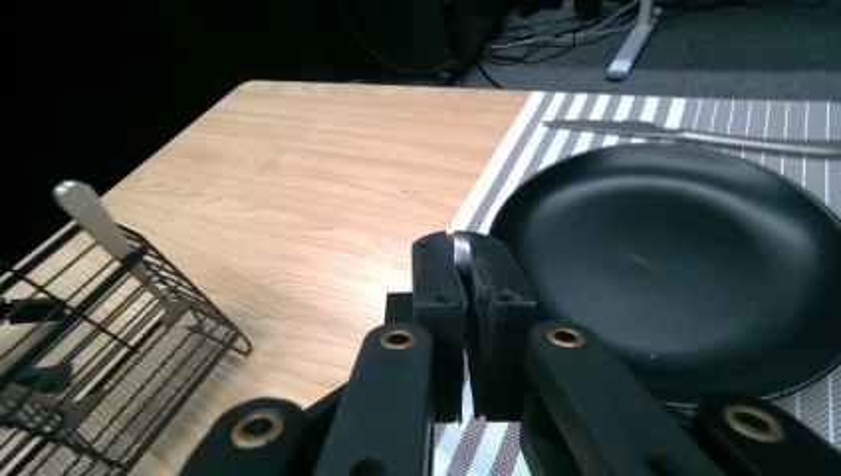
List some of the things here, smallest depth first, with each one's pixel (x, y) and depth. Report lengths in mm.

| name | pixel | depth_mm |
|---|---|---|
| striped placemat | [475, 445] | 250 |
| black plate | [705, 272] | 276 |
| silver knife | [609, 127] | 400 |

